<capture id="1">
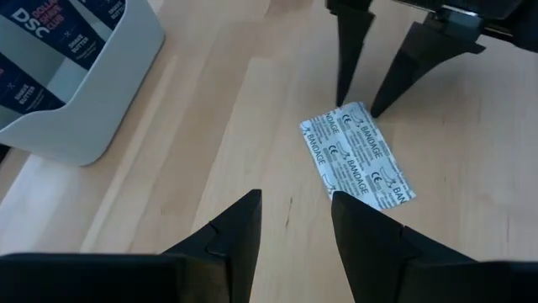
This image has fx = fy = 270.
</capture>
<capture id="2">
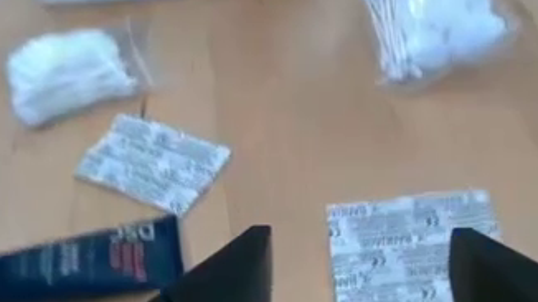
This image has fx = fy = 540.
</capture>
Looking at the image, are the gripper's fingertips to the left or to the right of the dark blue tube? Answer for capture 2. right
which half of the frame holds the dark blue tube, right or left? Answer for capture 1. left
